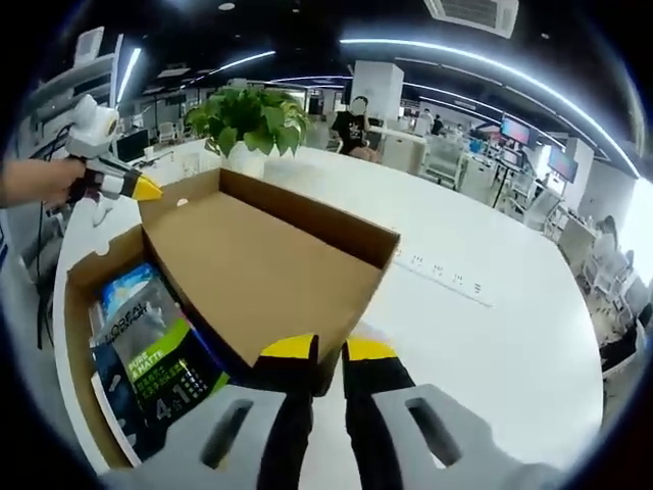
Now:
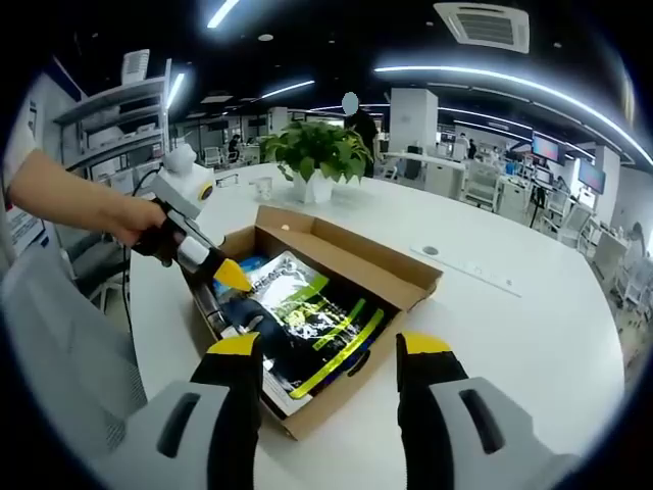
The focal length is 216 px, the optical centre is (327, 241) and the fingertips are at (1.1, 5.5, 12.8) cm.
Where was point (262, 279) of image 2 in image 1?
[127, 316]
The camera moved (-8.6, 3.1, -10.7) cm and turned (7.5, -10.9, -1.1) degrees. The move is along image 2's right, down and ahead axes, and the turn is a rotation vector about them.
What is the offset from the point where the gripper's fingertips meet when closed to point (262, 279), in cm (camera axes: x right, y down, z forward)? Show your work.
Same point in image 1: (127, 316)
Lens distortion: too large to triangulate
Estimated depth ~ 25.4 cm
Right of the camera ~ -7.9 cm
Down from the camera ~ 4.6 cm
From the fingertips = (right, down, depth) - fingertips = (-7.9, 4.6, 25.4) - (1.1, 5.5, 12.8) = (-9.0, -0.9, 12.6) cm
Is that point where the fingertips would close? no
